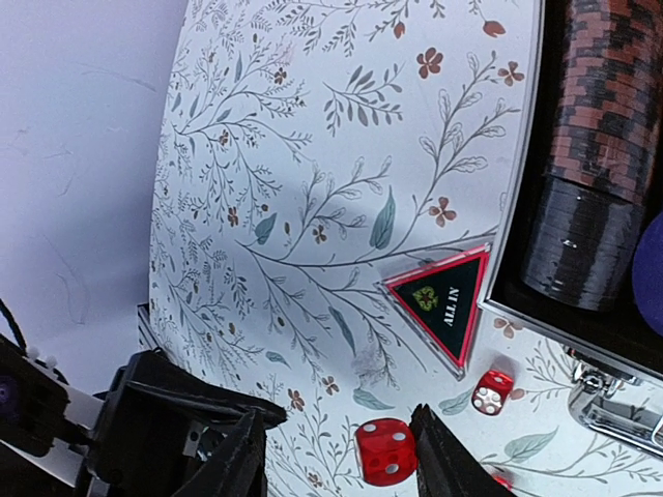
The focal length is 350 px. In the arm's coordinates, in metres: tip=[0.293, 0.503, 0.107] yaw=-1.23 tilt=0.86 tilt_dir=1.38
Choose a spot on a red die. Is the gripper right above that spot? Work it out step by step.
Red die: at (385, 440)
Going straight down, the gripper lands at: (468, 347)
Offset right in the image ≈ 0.013 m (measured parallel to the ground, though from here the point appears left of the landing spot)
Offset up in the image ≈ -0.002 m
Image right, in the arm's axes = (cos(yaw), sin(yaw)) = (cos(-1.23), sin(-1.23)) = (0.334, -0.942)
Image up, in the arm's axes = (-sin(yaw), cos(yaw)) = (0.942, 0.334)
Move = offset right × image right + offset up × image up = 0.013 × (0.334, -0.942) + (-0.002) × (0.942, 0.334) = (0.002, -0.013) m
Target = tip + move = (0.293, 0.503) + (0.002, -0.013) = (0.295, 0.490) m
Length of the move = √(0.002² + (-0.013)²) = 0.013 m
Lined up (within 0.02 m)? 0.013 < 0.02, so yes
